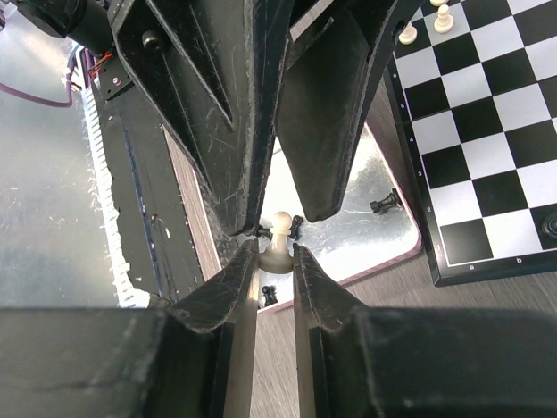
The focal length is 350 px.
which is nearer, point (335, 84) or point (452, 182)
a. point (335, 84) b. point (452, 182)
a.

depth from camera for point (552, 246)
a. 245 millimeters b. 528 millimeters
a.

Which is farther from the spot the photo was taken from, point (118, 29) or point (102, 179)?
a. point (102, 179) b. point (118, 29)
a.

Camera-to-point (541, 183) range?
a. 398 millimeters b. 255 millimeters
b.

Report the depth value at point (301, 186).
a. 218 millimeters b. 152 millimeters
b.

